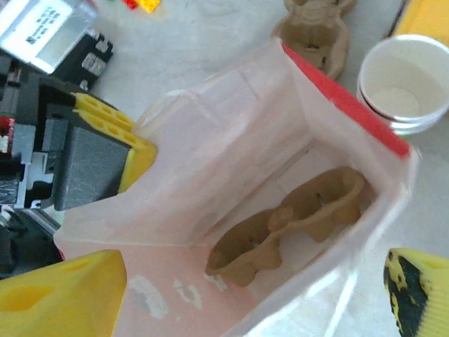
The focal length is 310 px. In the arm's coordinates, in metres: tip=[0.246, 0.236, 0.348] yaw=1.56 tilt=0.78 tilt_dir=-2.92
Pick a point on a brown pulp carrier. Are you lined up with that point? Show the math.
Brown pulp carrier: at (292, 222)
Where the gripper would land if lowered vertically: (309, 248)
Offset right in the picture: about -0.013 m
Offset up in the picture: about 0.028 m
Picture right, in the arm's axes = (cos(yaw), sin(yaw)) = (cos(1.56), sin(1.56)) = (0.011, 1.000)
Picture up, in the arm's axes = (-sin(yaw), cos(yaw)) = (-1.000, 0.011)
Move = offset right * picture right + offset up * picture up = -0.013 * (0.011, 1.000) + 0.028 * (-1.000, 0.011) = (-0.028, -0.013) m
Target = tip + move = (0.246, 0.236) + (-0.028, -0.013) = (0.218, 0.223) m
Length of the move = sqrt((-0.028)^2 + (-0.013)^2) = 0.031 m
Lined up (within 0.02 m)? 0.031 >= 0.02, so no
